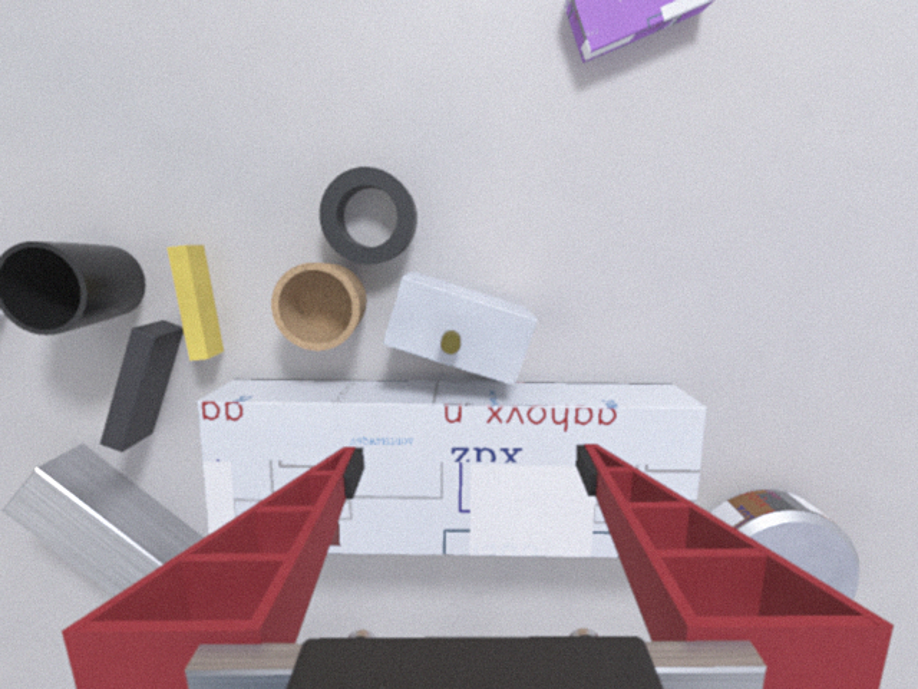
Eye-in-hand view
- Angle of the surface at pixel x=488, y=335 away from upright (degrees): 90°
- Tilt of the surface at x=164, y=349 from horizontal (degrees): 90°
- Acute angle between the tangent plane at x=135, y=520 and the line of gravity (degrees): 0°
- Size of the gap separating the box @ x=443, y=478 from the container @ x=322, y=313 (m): 0.024 m
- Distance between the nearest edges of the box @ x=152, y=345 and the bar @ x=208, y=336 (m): 0.010 m
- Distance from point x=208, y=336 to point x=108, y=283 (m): 0.054 m
